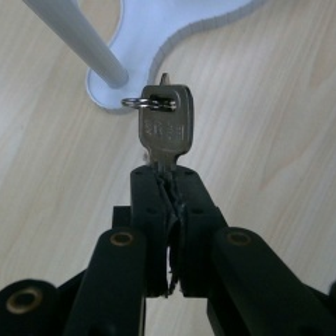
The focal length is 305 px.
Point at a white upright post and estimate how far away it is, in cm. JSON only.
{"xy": [79, 38], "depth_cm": 19.2}
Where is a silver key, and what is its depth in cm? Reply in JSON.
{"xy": [164, 128], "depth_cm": 11.5}
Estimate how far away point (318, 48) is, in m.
0.24
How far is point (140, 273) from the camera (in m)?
0.06
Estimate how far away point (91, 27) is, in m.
0.20
